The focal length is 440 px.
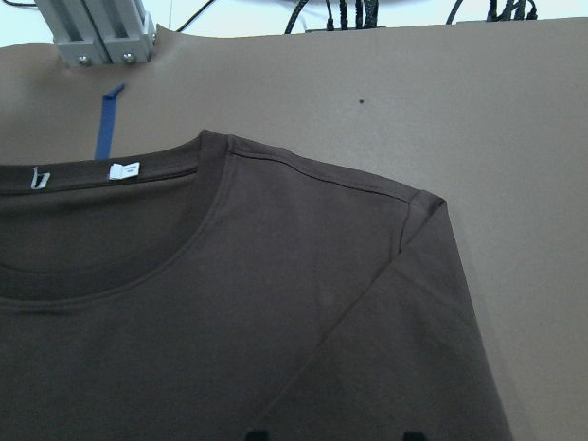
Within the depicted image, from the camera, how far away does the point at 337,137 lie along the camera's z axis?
312 mm

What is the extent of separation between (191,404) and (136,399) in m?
0.029

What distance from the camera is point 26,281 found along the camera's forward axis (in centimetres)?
25.9

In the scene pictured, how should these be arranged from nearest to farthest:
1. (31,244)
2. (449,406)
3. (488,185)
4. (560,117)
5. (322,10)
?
1. (449,406)
2. (31,244)
3. (488,185)
4. (560,117)
5. (322,10)

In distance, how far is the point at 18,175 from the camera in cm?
29.3

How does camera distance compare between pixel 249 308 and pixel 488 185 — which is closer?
pixel 249 308

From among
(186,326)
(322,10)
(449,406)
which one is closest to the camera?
(449,406)

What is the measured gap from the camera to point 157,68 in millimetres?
342

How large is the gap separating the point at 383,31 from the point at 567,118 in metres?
0.158

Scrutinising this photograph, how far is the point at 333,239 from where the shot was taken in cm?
27.3

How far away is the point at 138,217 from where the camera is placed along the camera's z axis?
28.0 cm

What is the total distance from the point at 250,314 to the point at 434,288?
0.108m

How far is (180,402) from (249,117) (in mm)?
195

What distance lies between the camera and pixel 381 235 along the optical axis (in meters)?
0.273

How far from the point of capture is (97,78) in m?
0.335

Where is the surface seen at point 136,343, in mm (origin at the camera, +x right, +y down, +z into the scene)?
(-87, 68, 243)

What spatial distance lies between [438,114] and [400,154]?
49mm

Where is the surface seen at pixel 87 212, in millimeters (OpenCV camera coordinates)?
(-132, -5, 281)

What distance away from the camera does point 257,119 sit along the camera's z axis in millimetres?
319

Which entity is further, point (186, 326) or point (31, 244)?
point (31, 244)

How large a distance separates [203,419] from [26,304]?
0.404ft

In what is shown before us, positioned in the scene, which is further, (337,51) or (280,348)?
(337,51)

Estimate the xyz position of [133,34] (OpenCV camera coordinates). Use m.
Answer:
(-0.116, -0.135, 0.317)
